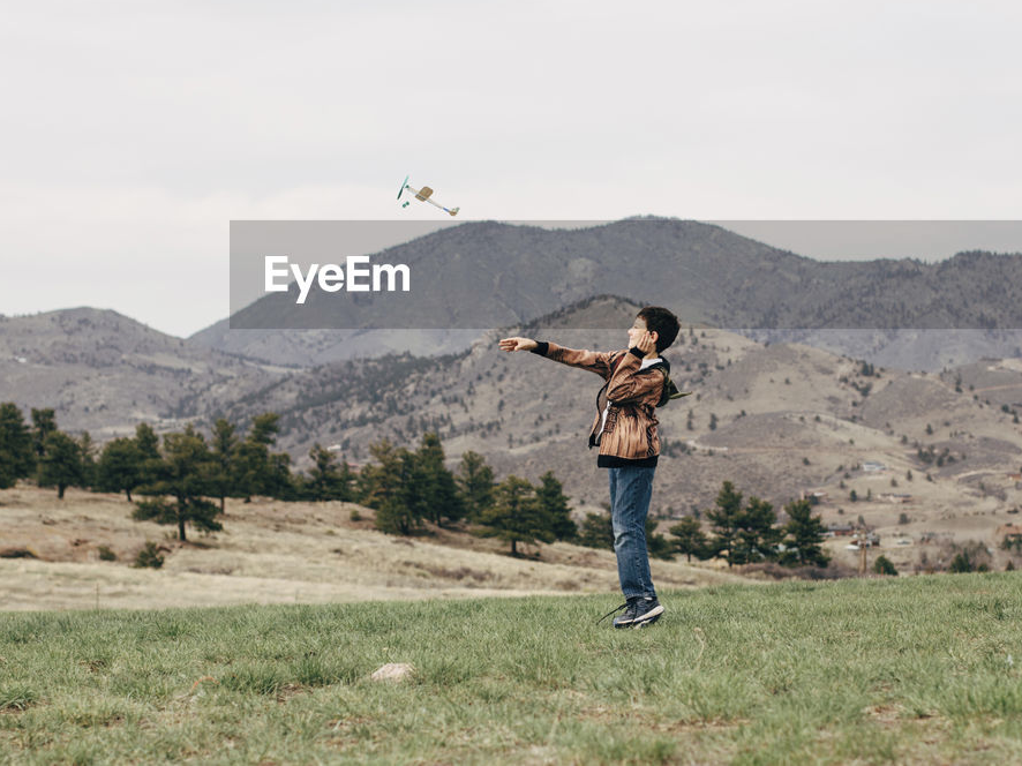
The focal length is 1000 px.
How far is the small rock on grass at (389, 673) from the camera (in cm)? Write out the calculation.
Opposite edges: (372, 672), (413, 672)
True size ≈ 32.8 cm
Size in the image = 413 − 372 = 41 px
Distance = focal length × true size / size in the image = 1000 × 32.8 / 41 = 800.0 cm
